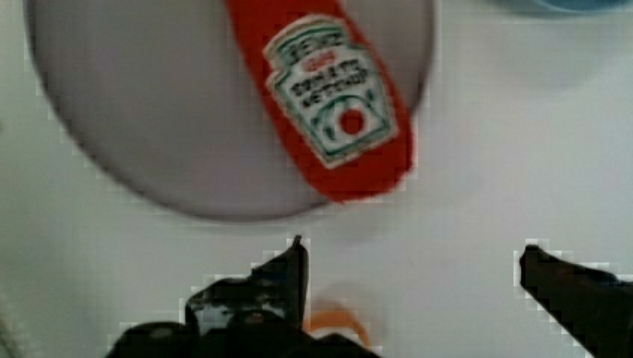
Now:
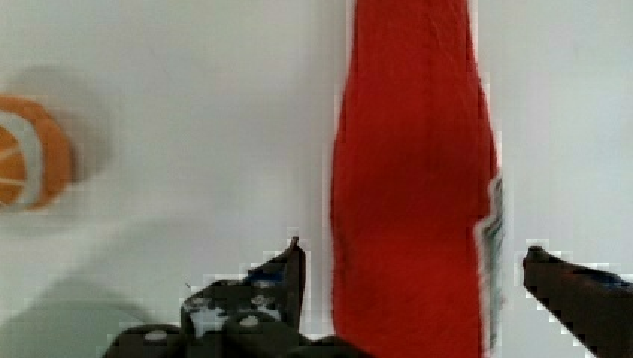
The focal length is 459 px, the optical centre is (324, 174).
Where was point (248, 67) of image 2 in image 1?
out of view
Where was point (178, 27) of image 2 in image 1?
out of view
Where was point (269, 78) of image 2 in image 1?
out of view
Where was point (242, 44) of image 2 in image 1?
out of view
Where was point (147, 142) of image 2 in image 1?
out of view
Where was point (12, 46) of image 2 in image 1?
out of view
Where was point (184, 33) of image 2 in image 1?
out of view
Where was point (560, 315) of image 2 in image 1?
on the gripper
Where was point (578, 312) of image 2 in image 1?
on the gripper
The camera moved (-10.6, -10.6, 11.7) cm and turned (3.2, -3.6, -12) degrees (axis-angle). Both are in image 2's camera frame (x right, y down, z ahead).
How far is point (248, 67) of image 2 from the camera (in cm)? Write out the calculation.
Match in image 1: out of view, so can't triangulate
Depth ≈ 21.4 cm
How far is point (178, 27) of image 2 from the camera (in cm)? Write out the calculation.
Match in image 1: out of view, so can't triangulate
Depth ≈ 21.6 cm
